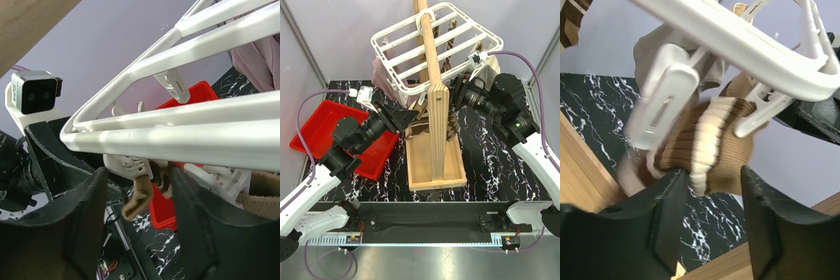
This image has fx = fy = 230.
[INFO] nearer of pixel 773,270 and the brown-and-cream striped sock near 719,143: pixel 773,270
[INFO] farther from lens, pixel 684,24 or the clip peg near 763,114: clip peg near 763,114
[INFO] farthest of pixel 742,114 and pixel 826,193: pixel 826,193
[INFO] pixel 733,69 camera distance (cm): 81.5
